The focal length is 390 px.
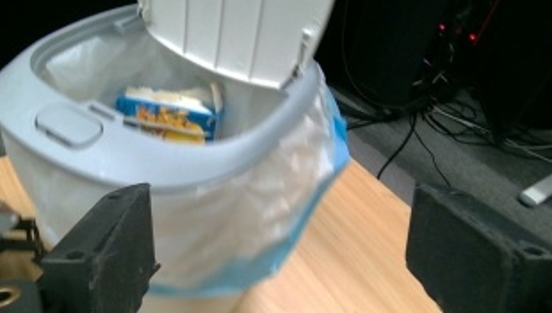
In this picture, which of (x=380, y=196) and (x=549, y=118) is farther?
(x=549, y=118)

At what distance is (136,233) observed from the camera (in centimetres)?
8.2

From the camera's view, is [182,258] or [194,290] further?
[194,290]

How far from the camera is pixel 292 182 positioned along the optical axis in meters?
0.240

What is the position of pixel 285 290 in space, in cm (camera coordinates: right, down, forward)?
(1.0, 14.9, 42.3)

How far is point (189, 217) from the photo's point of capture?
0.678ft

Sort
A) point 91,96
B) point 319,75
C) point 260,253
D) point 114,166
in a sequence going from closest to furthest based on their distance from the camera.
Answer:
point 114,166
point 260,253
point 319,75
point 91,96

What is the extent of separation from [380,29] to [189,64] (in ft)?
4.907

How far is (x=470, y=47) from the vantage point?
1949 millimetres

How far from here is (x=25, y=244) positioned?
0.351 metres

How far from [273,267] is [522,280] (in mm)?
212

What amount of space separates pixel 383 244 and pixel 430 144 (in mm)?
1431

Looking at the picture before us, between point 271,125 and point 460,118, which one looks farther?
point 460,118

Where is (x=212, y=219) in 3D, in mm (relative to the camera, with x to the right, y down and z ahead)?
(-36, 36, 215)

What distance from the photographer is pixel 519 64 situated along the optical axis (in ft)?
5.449

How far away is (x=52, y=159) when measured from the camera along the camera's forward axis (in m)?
0.190

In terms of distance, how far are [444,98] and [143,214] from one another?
216.7cm

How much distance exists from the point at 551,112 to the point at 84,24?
7.161 feet

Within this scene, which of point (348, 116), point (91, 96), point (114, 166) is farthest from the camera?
point (348, 116)

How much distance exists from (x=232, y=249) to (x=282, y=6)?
16.8 cm

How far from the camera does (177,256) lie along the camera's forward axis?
229 millimetres

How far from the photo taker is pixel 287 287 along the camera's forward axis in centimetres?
42.6

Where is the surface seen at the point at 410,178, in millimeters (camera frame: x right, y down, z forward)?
(540, 92, 1605)
